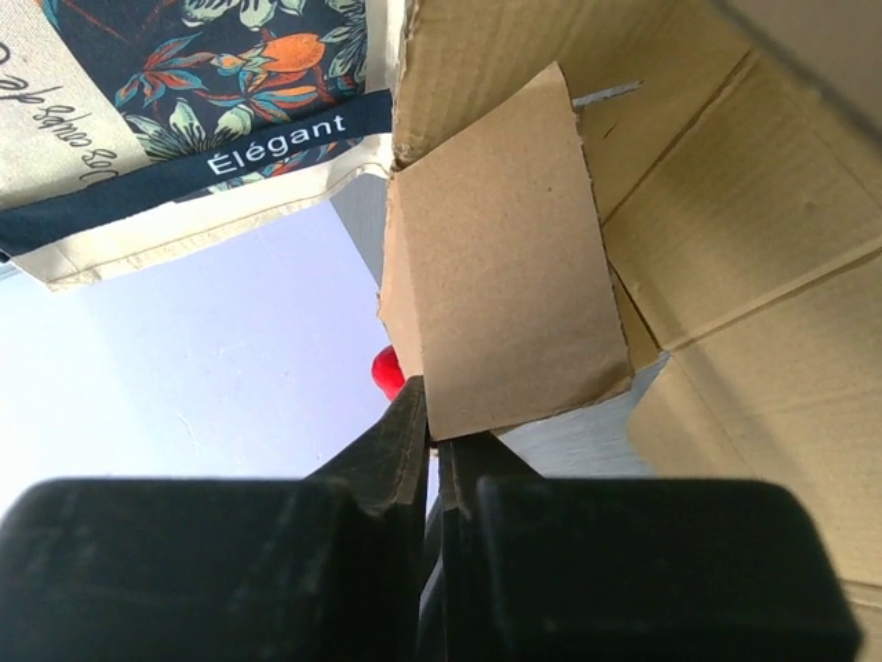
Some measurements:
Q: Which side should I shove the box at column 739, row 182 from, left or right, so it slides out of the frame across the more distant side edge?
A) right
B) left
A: A) right
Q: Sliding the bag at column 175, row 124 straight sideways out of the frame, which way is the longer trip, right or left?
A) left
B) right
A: B) right
